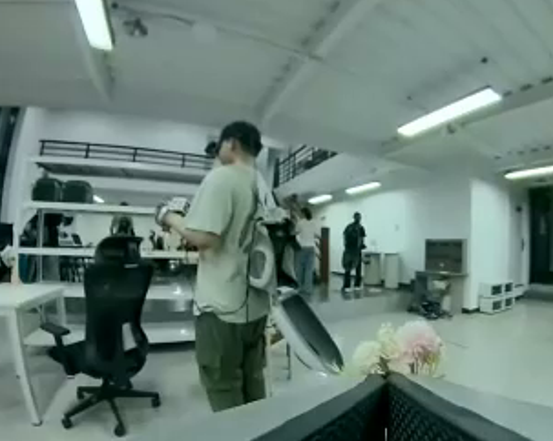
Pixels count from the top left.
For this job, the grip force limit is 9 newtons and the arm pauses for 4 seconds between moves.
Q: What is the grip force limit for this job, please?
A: The grip force limit is 9 newtons.
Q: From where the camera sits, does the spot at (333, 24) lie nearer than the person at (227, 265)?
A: no
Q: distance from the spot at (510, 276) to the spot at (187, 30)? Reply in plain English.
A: A string stretched from the spot at (510, 276) to the spot at (187, 30) would measure 6.34 m.
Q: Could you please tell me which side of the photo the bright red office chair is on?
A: The office chair in the foreground is black rather than red, and it is on the left side.
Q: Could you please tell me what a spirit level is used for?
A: A spirit level is used to check whether a surface is perfectly horizontal or vertical.
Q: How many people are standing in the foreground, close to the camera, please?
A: Just one person.
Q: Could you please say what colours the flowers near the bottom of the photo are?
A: The flowers are pale pink and creamy yellow-white.
